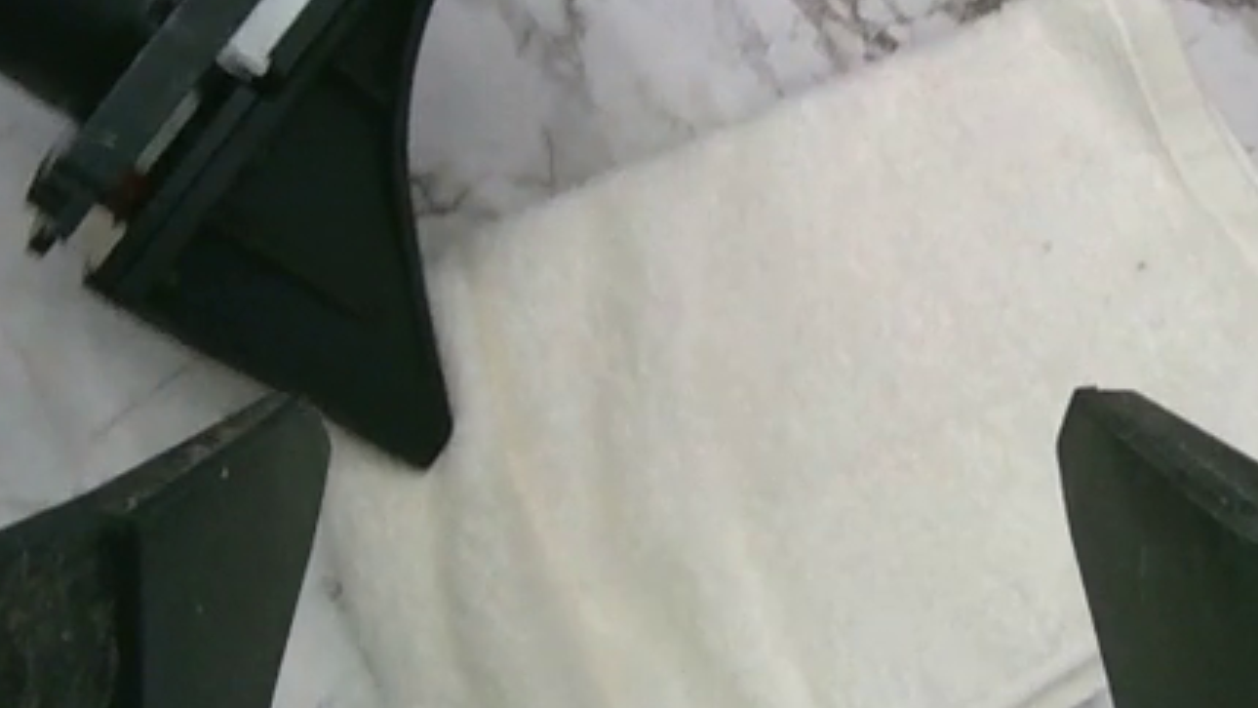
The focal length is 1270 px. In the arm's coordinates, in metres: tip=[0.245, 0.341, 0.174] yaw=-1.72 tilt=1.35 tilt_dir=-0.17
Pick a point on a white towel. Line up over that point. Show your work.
White towel: at (721, 609)
Going straight down, the gripper lands at: (628, 654)
Offset right in the picture ~ 0.020 m
Offset up in the picture ~ 0.008 m
Picture right, in the arm's axes = (cos(yaw), sin(yaw)) = (cos(-1.72), sin(-1.72)) = (-0.149, -0.989)
Picture up, in the arm's axes = (-sin(yaw), cos(yaw)) = (0.989, -0.149)
Move = offset right * picture right + offset up * picture up = 0.020 * (-0.149, -0.989) + 0.008 * (0.989, -0.149) = (0.005, -0.021) m
Goal = tip + move = (0.245, 0.341) + (0.005, -0.021) = (0.250, 0.320) m
Distance to move = sqrt(0.005**2 + (-0.021)**2) = 0.022 m
Already lined up (within 0.02 m)? 0.022 >= 0.02, so no
